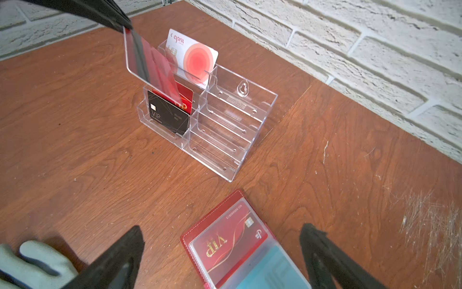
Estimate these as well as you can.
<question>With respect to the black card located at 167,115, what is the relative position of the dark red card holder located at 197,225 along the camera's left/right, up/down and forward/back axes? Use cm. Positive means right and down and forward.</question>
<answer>(6.0, 14.9, -5.7)</answer>
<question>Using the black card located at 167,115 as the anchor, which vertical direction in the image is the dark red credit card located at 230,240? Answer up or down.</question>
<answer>down</answer>
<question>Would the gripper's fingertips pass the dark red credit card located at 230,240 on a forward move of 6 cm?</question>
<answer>nope</answer>
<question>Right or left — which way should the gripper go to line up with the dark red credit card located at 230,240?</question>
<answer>right</answer>
